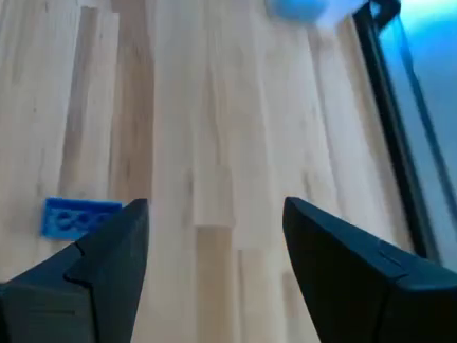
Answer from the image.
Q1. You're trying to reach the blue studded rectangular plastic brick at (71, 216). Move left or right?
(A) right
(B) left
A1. B

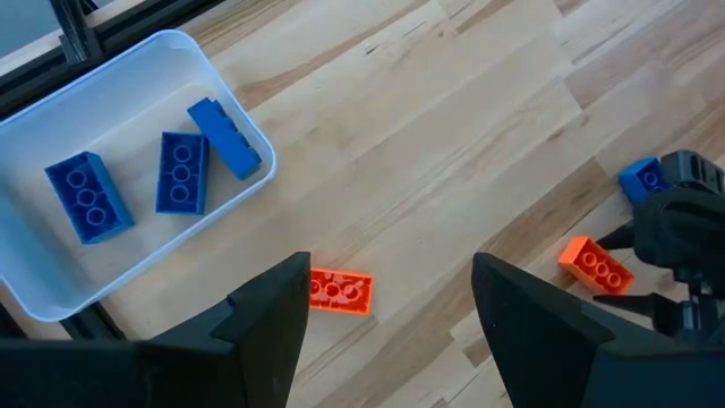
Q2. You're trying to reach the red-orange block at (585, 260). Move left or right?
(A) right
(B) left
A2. A

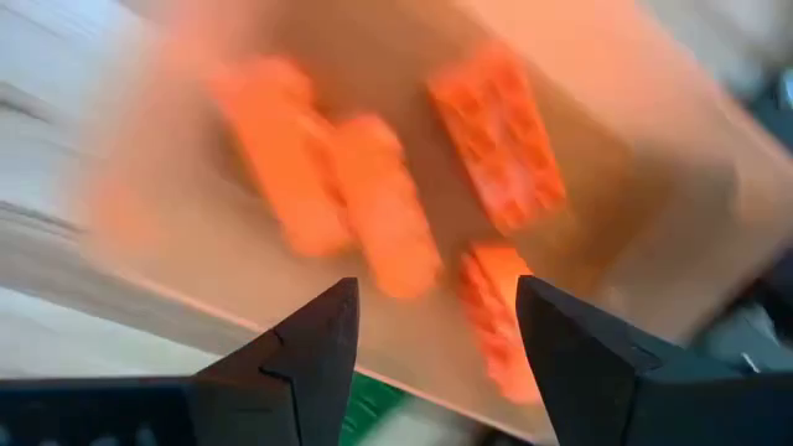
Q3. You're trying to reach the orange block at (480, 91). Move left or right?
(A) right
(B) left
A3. A

